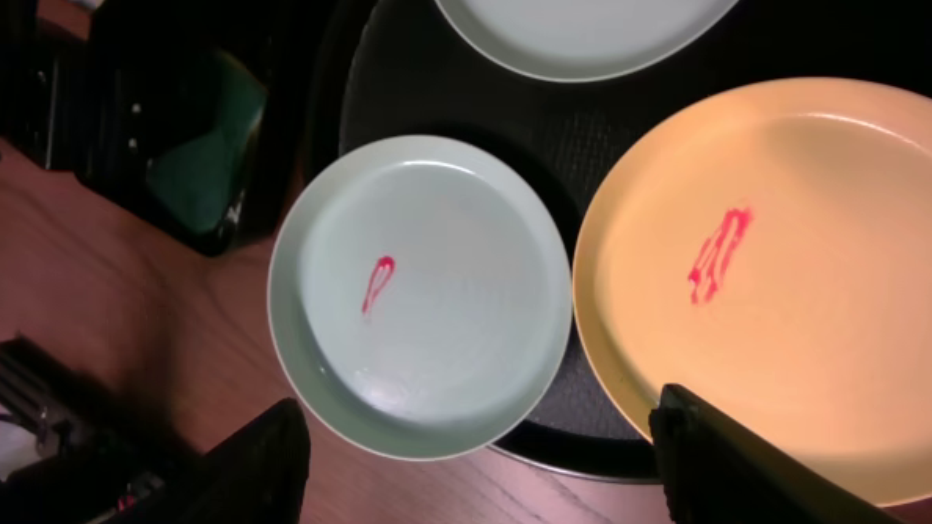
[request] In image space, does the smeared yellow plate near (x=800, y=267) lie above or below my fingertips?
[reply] above
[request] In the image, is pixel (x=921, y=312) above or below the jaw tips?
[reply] above
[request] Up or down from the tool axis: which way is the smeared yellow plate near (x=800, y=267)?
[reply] down
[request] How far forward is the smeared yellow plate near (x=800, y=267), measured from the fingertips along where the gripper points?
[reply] ~137 mm
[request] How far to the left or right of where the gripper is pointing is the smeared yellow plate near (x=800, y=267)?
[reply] right 152 mm
